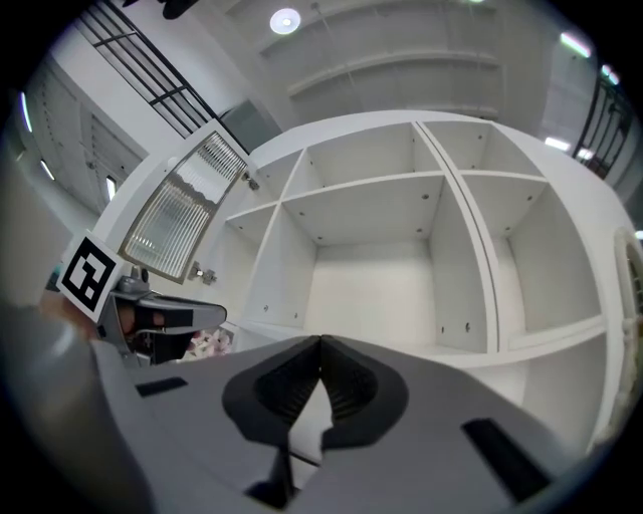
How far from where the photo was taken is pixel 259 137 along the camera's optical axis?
8.998 ft

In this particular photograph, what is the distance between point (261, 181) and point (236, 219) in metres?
0.291

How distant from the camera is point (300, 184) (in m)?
0.475

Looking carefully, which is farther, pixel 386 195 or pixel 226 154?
pixel 226 154

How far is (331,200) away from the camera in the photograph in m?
0.354

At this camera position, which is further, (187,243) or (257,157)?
(257,157)

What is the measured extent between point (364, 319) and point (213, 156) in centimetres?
76.6

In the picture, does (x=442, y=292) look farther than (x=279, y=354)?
Yes

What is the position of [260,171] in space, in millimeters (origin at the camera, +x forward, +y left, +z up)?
(631, 299, 417)

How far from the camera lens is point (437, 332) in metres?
0.298

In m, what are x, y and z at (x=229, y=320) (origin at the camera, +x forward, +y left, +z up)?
(0.274, 0.197, -0.130)

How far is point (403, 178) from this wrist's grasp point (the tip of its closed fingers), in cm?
31.2

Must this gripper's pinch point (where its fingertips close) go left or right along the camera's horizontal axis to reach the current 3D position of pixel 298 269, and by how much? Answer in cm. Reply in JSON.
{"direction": "left", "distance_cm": 6.8}

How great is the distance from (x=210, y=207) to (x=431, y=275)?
0.741 m

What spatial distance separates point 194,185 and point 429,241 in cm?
77.0

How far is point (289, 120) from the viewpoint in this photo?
2794 mm

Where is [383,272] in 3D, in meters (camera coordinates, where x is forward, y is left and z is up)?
(0.439, -0.180, -0.042)

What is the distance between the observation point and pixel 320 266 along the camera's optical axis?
1.763ft

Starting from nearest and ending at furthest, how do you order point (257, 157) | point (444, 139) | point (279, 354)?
point (279, 354) → point (444, 139) → point (257, 157)

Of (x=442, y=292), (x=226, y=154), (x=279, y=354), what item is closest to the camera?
(x=279, y=354)

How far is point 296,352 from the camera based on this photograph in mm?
79

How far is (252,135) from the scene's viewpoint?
2.679 m

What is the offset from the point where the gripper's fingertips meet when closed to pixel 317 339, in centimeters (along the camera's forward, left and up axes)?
(-0.6, -0.3, -0.5)

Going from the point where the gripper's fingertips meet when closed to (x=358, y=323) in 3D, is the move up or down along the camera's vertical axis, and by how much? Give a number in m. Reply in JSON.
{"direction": "down", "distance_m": 0.131}

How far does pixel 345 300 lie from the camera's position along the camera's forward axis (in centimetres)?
45.0

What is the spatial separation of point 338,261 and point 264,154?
6.016 ft

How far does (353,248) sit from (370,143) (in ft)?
1.286
